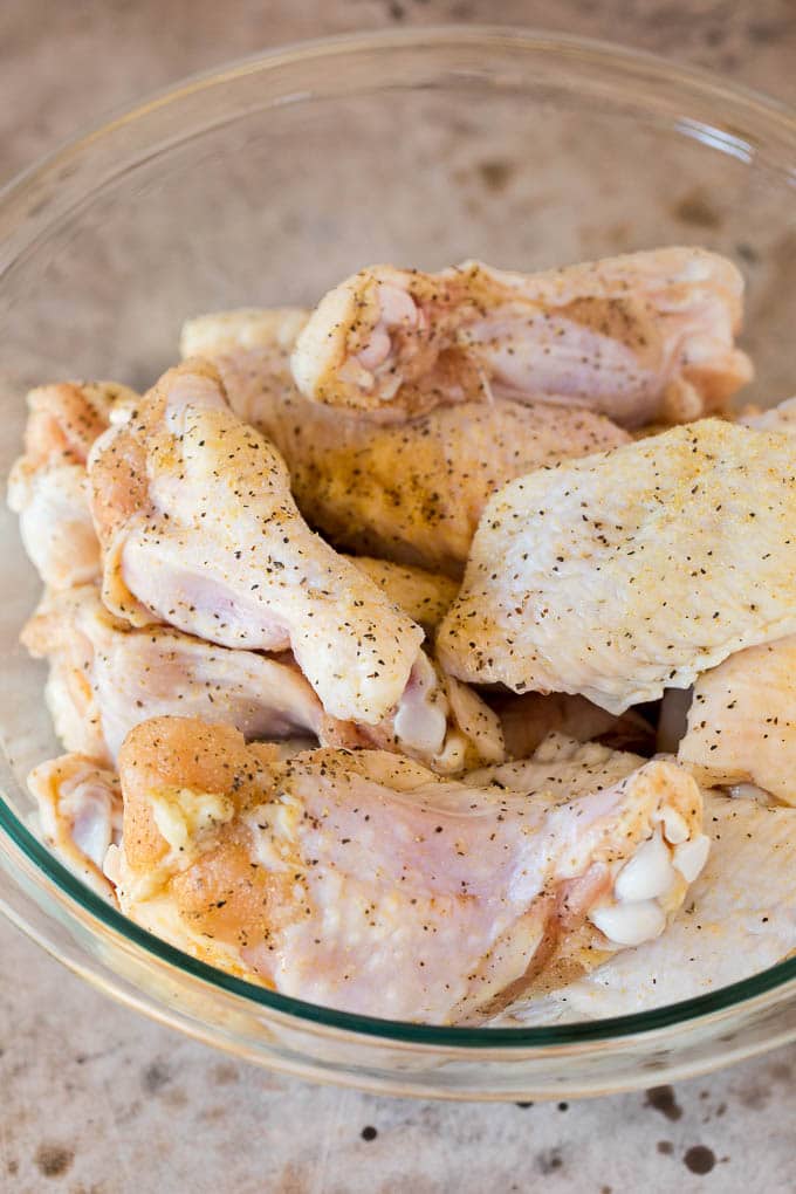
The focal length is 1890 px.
The width of the chicken wing flat located at (392, 871) is 4.2 cm.
Physically, the chicken wing flat located at (392, 871) is about 9.3 cm in length.
